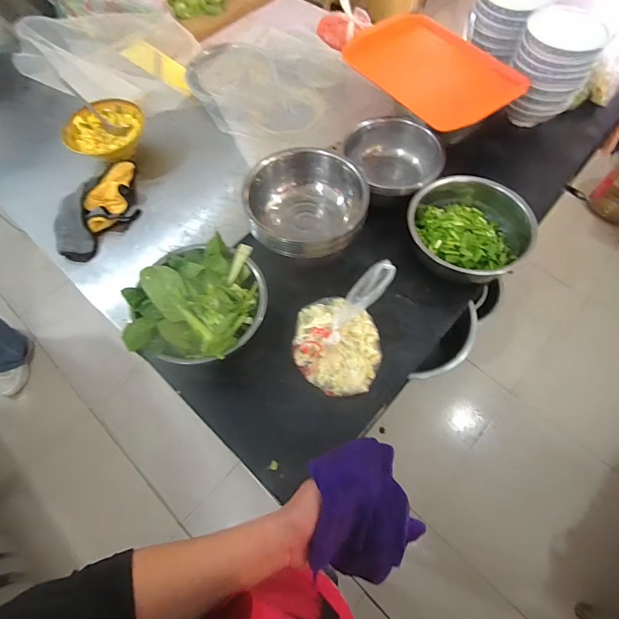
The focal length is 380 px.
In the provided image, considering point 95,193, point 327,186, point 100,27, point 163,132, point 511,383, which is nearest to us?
point 327,186

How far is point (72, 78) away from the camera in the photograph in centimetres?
109.1

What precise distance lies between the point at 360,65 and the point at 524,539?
157.3cm

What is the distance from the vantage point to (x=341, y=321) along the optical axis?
0.69m

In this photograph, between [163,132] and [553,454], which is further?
[553,454]

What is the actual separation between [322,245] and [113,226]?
0.51 meters

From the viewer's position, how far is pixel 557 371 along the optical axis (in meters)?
1.41

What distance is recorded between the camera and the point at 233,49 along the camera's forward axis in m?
1.10

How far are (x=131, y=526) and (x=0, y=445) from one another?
59.4 cm

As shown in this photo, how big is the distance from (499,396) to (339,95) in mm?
1203

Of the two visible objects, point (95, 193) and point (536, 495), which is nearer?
point (95, 193)

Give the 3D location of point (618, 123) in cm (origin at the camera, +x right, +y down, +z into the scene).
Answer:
(88.4, -53.2, 108.8)

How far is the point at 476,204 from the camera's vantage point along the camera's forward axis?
886 millimetres

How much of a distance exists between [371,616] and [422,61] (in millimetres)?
1529

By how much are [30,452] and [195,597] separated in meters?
1.38

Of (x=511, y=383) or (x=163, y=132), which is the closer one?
(x=163, y=132)

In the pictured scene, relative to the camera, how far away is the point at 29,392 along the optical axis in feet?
4.80

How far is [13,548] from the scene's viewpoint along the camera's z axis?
1197mm

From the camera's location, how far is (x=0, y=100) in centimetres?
118.5

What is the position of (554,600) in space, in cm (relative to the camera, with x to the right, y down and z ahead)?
(75.4, 89.6, 117.2)

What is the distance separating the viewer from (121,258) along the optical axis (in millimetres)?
920

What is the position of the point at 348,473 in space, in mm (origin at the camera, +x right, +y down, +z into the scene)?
(42, 175, 406)

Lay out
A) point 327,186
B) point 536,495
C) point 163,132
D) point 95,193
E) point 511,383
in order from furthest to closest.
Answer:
point 511,383 → point 536,495 → point 163,132 → point 95,193 → point 327,186
